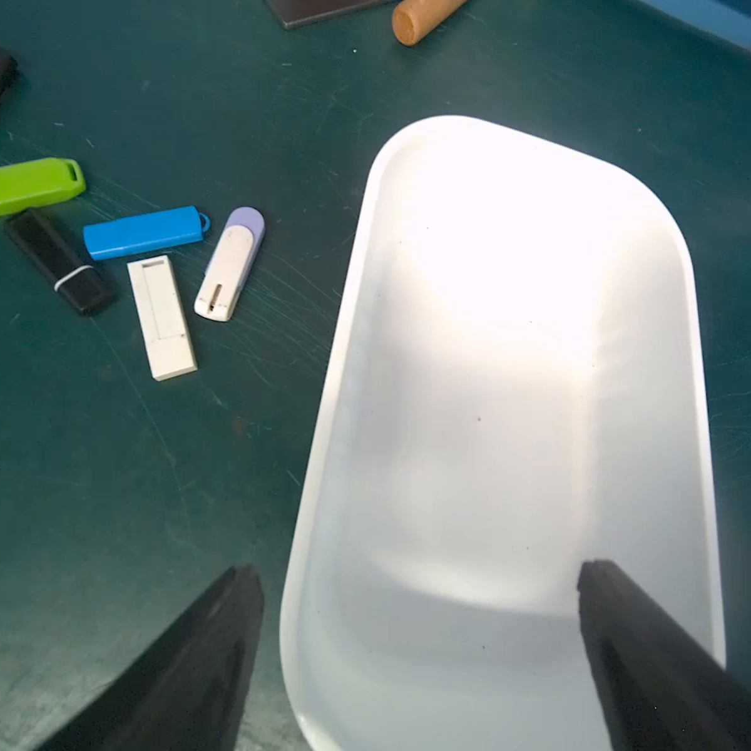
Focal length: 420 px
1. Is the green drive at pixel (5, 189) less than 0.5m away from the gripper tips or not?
yes
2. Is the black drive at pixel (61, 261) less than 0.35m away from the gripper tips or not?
yes
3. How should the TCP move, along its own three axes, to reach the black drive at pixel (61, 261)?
left 0.170m; up 0.038m; forward 0.139m
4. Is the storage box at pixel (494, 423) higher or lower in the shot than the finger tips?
higher
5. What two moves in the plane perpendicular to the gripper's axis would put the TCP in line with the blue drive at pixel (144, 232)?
left 0.139m; up 0.047m
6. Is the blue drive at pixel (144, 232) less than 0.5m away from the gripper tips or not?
yes
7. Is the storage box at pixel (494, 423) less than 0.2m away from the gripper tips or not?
yes
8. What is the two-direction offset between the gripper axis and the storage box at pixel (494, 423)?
right 0.047m; down 0.047m
